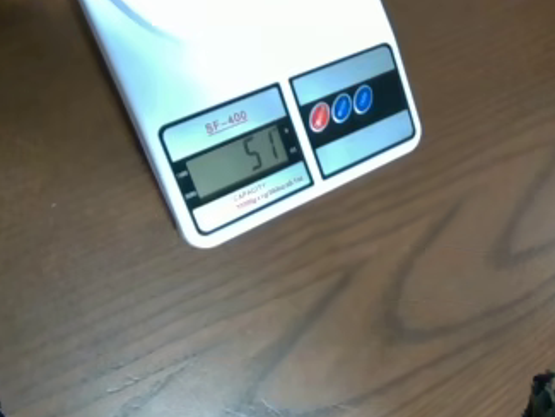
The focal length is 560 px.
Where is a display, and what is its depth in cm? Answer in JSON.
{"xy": [251, 154], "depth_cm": 27.5}
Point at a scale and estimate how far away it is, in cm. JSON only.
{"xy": [258, 76], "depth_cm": 27.4}
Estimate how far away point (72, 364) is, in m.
0.256
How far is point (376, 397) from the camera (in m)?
0.317
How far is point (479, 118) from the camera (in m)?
0.356
